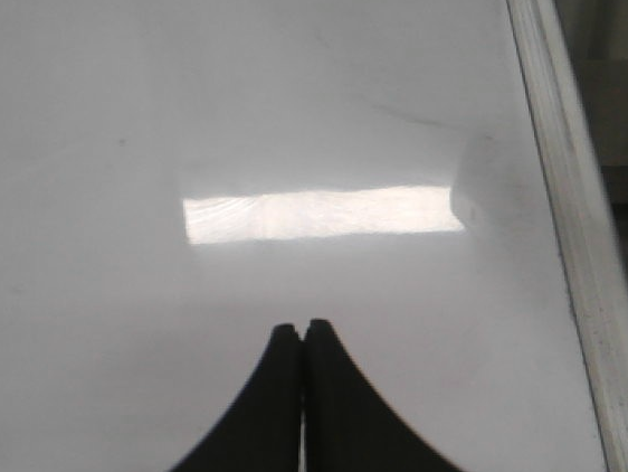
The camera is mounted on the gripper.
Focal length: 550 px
1. Tell me the distance between the camera and the rail @ (567, 206). [inches] Leave out the unit.
8.2
2. Where along the depth axis is the spot at (34, 400), counting from the camera? [inches] Leave out the unit.
7.2
3. depth check: the spot at (183, 44) vs the spot at (180, 431), which is farther
spot at (183, 44)
4. Roughly how much farther back than the spot at (266, 411) is the spot at (571, 332)? [inches] Leave out the unit.
4.4
